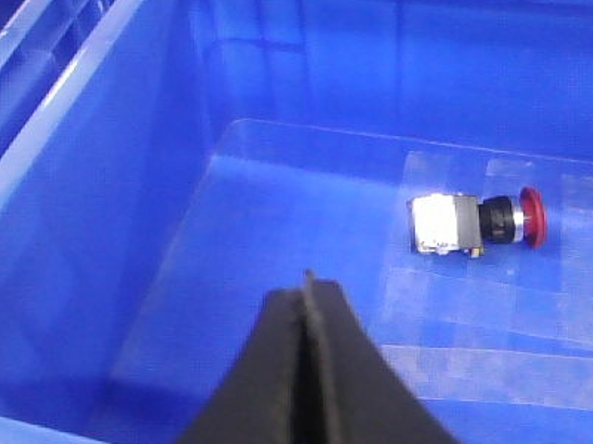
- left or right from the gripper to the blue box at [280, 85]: left
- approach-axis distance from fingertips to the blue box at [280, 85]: 16 in
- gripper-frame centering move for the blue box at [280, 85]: 1 in left and 3 in down
